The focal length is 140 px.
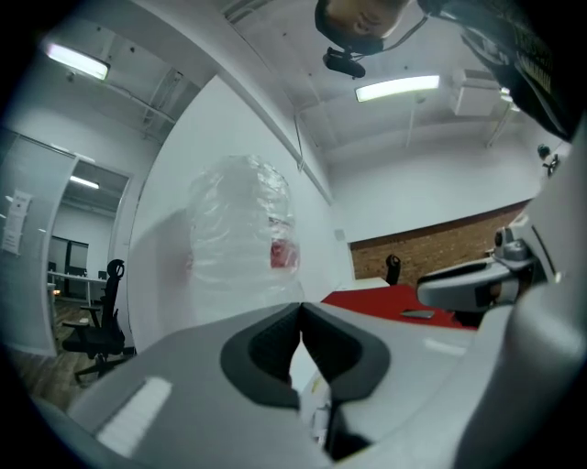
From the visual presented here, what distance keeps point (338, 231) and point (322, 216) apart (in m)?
0.618

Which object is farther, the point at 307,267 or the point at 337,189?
the point at 337,189

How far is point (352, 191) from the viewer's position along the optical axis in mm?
2133

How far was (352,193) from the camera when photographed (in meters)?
2.133

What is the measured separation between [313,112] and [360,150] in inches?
42.69

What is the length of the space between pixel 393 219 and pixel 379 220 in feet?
0.715

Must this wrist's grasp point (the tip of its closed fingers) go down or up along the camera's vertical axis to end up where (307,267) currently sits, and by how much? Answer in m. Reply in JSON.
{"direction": "down", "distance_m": 0.187}

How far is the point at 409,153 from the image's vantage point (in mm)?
1790

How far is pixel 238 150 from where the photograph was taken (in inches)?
20.62

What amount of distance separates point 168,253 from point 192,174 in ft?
0.763

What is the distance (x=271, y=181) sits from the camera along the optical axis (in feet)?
0.882

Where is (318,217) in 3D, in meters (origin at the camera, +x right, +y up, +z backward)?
(0.242, 0.173, -1.441)

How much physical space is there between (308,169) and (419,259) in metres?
2.164

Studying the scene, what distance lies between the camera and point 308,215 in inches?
46.21

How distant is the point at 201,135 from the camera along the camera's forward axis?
0.358m

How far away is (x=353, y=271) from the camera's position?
2.087 metres

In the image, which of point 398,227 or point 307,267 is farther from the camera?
point 398,227

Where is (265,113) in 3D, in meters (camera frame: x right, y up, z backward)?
(-0.196, 0.786, -0.718)

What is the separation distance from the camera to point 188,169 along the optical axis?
1.044ft

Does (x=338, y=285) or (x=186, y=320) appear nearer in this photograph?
(x=186, y=320)

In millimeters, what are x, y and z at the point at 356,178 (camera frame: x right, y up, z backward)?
(1018, 941, -2128)

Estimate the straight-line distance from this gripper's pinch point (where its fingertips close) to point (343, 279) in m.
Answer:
2.047

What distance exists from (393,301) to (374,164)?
2.204m

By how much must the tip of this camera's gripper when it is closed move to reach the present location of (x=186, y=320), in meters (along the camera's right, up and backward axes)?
(-0.263, -0.149, -0.132)

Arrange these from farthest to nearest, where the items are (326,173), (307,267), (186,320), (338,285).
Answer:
(326,173), (338,285), (307,267), (186,320)

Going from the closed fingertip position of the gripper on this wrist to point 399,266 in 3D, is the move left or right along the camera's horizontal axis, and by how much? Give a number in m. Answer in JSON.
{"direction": "right", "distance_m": 1.269}

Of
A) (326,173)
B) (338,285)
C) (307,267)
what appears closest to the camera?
(307,267)
